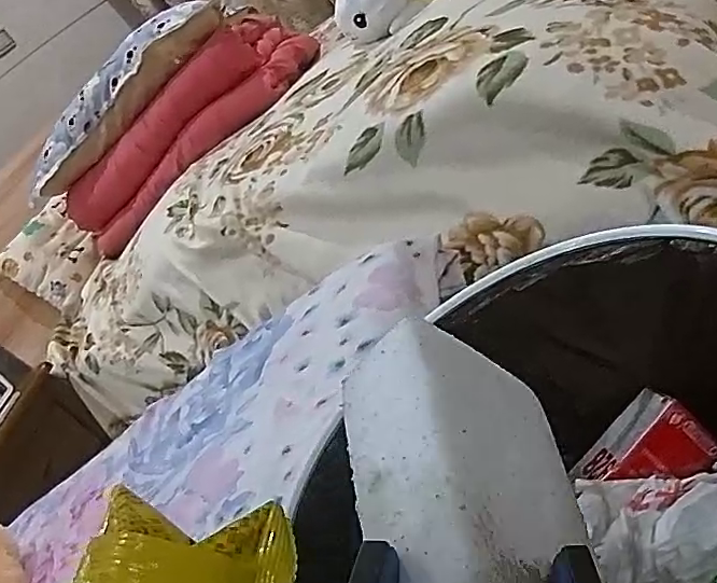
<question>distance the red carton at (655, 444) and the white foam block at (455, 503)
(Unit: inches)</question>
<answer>5.8 inches.</answer>
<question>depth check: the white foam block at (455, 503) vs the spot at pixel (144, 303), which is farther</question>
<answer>The spot at pixel (144, 303).</answer>
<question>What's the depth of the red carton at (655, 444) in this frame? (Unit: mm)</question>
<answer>227 millimetres.</answer>
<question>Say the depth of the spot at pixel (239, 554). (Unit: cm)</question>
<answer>14.6 centimetres.</answer>
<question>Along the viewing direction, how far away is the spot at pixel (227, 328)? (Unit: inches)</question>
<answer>41.5 inches.</answer>
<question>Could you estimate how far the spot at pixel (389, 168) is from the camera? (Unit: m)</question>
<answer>0.743 metres.</answer>
